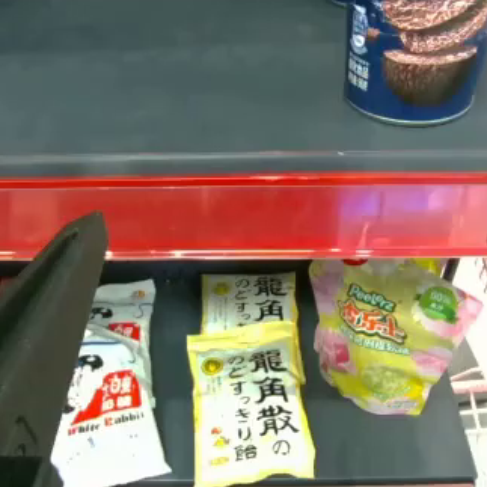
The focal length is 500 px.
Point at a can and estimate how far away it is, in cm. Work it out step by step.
Pixel: (421, 17)
Edge pixels: (349, 49), (486, 49)
Size in pixels = 486 - 349 = 137 px
Actual size ~ 5.9 cm
Distance = focal length * actual size / size in pixels = 500 * 5.9 / 137 = 21.5 cm
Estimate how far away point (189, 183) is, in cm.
21.7
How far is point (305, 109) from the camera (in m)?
0.25
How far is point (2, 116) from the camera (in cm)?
25.9
